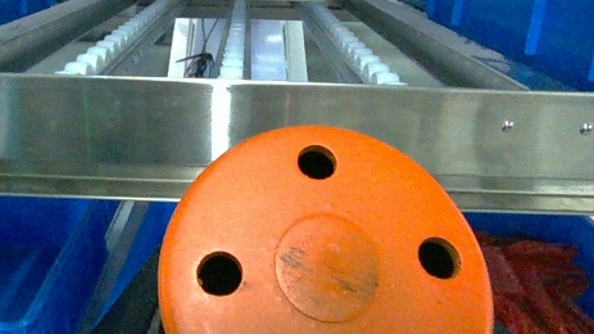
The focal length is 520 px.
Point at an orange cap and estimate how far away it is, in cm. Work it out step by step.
Position in the image: (325, 275)
Edges: (159, 281), (488, 281)
Size in the image = 488 - 159 = 329 px
True size: about 4.3 cm
Depth = focal length * true size / size in the image = 520 * 4.3 / 329 = 6.8 cm
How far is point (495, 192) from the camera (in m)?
0.390
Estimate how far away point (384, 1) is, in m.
0.854
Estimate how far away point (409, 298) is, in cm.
6.5
